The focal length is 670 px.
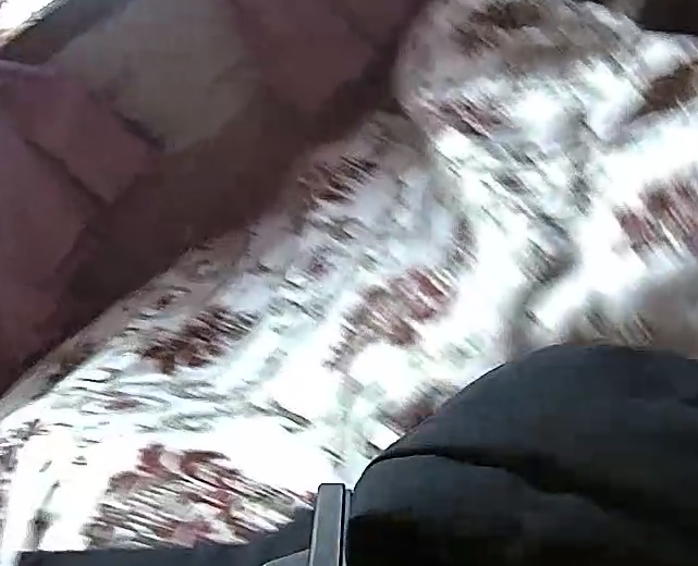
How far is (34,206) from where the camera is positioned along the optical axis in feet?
3.355

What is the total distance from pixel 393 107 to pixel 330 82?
0.124 meters

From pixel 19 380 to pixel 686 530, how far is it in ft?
3.809

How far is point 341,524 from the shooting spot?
0.098m

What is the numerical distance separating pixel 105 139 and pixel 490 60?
2.110 feet

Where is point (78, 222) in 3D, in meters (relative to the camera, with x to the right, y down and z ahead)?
(-0.447, -0.105, 1.049)

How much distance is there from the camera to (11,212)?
1.014m

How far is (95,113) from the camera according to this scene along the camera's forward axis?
1064 mm

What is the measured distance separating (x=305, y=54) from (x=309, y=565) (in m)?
1.147

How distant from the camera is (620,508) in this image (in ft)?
0.342

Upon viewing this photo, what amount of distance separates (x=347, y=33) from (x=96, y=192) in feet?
1.692

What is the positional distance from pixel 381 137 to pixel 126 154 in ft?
1.442

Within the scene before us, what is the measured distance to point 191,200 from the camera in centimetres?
113.9

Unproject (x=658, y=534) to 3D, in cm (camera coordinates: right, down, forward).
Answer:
(5.4, 4.3, 10.1)

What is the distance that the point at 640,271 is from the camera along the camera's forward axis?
453 millimetres

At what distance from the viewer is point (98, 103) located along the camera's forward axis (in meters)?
1.067

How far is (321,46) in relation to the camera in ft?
3.734

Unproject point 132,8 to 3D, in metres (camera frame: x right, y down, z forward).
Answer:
(-0.386, -0.498, 1.090)
